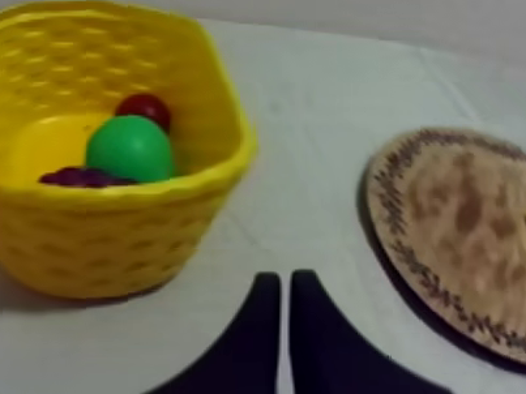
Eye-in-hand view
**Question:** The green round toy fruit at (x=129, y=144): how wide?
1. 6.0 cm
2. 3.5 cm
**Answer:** 1.

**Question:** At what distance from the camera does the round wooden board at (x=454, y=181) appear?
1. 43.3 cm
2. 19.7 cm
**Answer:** 1.

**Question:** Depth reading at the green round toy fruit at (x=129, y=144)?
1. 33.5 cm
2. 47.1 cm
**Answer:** 1.

